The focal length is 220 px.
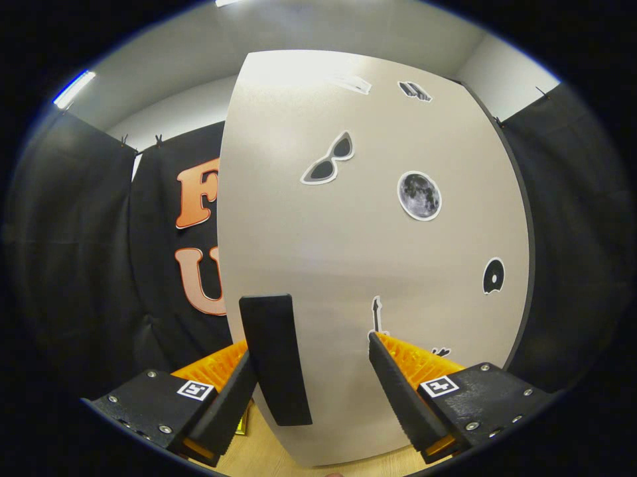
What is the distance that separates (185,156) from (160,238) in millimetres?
450

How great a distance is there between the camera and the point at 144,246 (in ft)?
2.407

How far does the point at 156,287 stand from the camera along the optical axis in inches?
28.61

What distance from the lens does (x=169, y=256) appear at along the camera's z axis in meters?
0.750

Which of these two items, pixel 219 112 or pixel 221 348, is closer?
pixel 221 348

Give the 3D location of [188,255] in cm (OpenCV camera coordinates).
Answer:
(-51.0, 7.1, 74.5)

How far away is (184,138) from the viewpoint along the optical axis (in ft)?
2.754

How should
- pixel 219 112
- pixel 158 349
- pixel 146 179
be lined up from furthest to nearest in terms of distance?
pixel 219 112, pixel 146 179, pixel 158 349

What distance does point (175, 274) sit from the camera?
2.435 ft

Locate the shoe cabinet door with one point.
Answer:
(365,265)

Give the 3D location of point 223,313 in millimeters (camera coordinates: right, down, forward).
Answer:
(-352, 315, 709)

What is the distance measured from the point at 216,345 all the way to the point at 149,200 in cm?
80.0

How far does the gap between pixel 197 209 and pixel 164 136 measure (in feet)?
2.474

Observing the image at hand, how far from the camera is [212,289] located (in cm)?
72.1

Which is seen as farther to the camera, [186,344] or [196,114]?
[196,114]

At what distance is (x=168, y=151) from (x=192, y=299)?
33.26 inches

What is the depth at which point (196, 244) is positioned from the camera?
2.448ft

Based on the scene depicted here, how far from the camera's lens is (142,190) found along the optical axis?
768 mm
